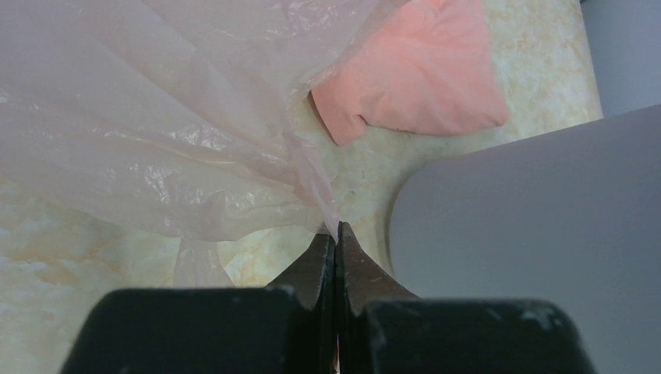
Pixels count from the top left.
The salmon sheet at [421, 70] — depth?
I'd estimate 44.3 cm.
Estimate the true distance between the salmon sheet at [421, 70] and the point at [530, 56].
My estimate is 28.9 cm.
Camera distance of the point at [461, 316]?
Depth: 3.4 cm.
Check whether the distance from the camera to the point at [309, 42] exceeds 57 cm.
nope
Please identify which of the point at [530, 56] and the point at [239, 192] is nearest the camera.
The point at [239, 192].
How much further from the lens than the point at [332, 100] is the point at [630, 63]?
That's about 33.7 cm.
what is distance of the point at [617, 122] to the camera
I'd estimate 21.5 cm.
